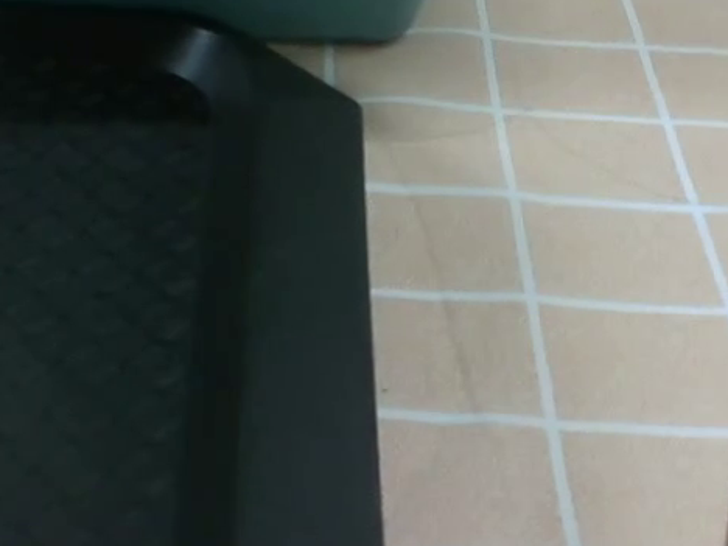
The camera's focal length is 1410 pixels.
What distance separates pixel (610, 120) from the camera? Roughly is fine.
~16 inches
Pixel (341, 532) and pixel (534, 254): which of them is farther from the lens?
pixel (534, 254)
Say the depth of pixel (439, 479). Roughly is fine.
~12 inches
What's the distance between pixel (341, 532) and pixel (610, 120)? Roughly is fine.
~8 inches
